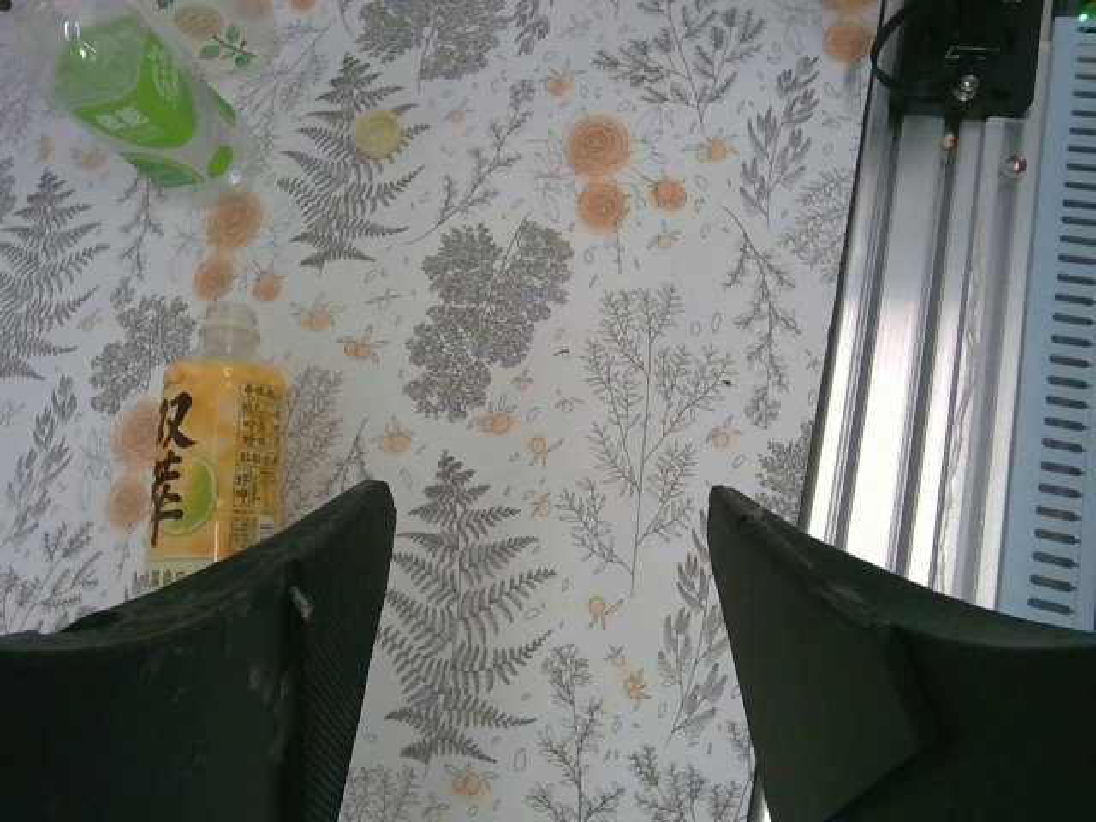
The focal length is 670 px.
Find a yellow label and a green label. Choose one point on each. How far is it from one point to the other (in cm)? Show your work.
Yellow label: pixel (218, 461), depth ~ 33.0 cm
Green label: pixel (120, 77), depth ~ 34.4 cm
Gap in the image plane ~ 20.6 cm
Depth gap = 34.4 - 33.0 = 1.4 cm
Distance = sqrt(gap in the image plane**2 + depth gap**2) = sqrt(20.6**2 + 1.4**2) = 20.6 cm
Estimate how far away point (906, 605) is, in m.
0.080
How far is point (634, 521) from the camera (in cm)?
34.7
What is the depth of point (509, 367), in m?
0.379
